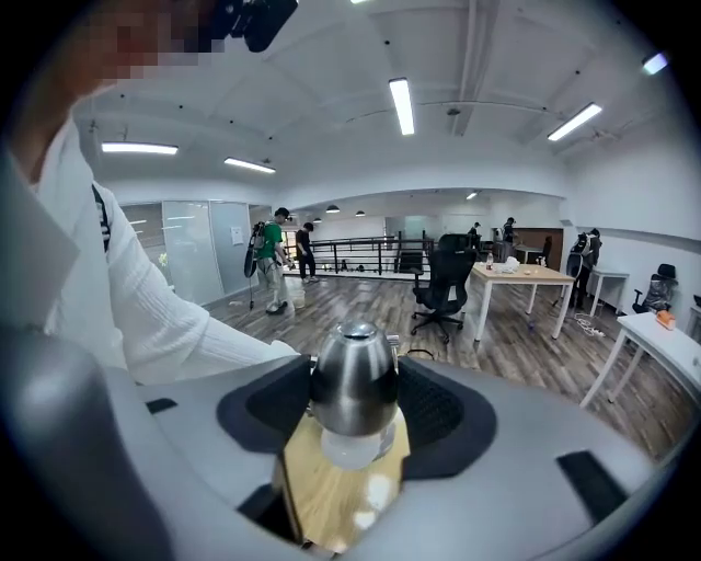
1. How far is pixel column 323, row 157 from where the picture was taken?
381.1cm
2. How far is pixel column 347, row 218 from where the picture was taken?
539.1cm
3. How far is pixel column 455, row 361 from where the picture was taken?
131.4cm
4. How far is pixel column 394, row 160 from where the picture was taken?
331.3cm
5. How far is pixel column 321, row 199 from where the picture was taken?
428.3cm
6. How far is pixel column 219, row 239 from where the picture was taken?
337.3cm
